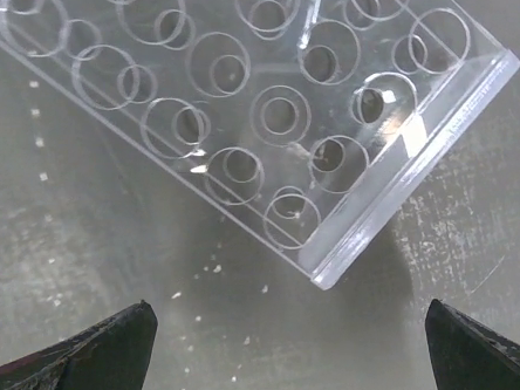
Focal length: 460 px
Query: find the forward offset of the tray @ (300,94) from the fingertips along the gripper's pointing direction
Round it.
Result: About 5 centimeters.
